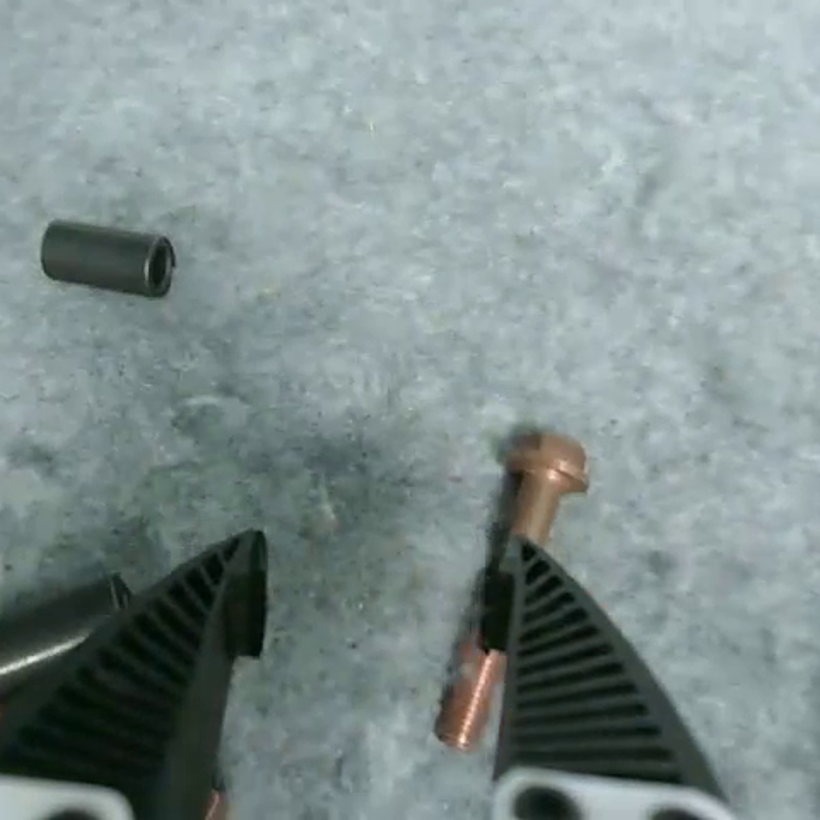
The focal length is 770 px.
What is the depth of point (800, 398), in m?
0.198
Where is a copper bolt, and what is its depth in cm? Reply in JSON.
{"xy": [552, 462], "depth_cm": 18.1}
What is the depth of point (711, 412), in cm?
19.7
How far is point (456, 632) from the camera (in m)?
0.177
